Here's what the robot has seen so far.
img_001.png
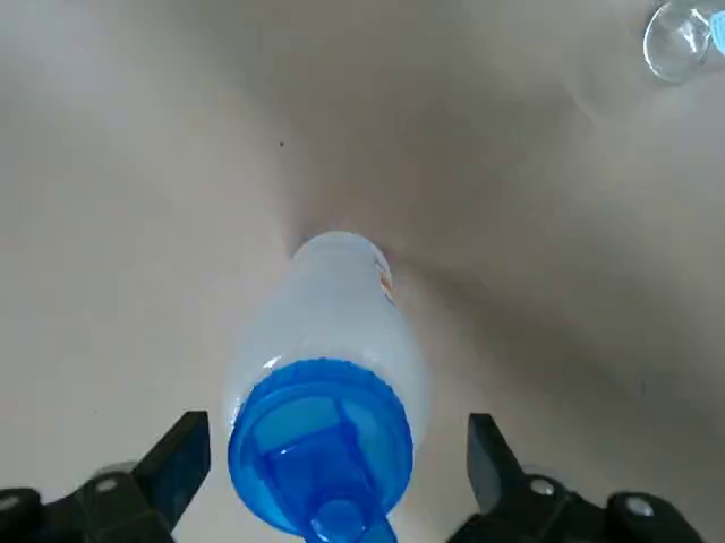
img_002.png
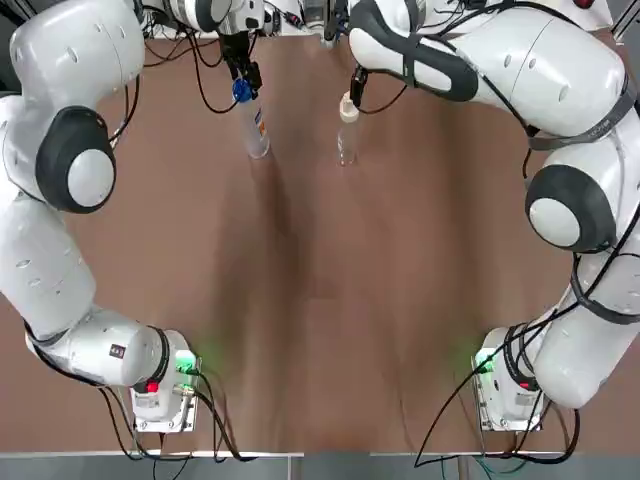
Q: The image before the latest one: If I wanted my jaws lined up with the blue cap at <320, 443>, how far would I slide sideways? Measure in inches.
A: Left: 0.2 in
